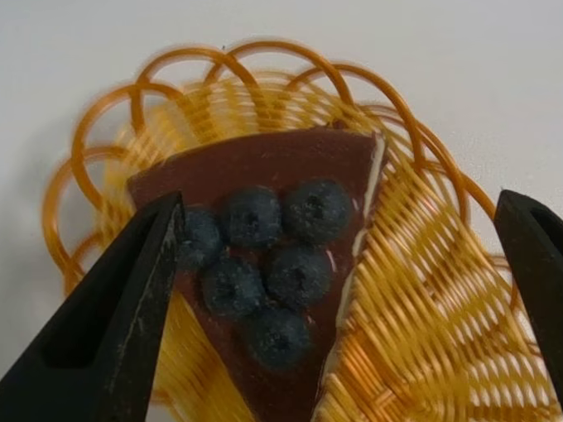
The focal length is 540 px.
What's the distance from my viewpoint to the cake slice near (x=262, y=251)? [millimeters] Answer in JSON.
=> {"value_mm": 137}
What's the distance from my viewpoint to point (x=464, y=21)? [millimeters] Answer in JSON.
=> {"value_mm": 237}
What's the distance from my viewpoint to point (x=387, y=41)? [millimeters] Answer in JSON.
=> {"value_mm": 232}
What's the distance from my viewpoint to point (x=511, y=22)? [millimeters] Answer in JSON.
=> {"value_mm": 239}
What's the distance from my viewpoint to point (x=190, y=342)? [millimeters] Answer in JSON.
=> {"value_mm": 156}
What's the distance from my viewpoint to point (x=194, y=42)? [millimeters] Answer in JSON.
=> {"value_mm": 226}
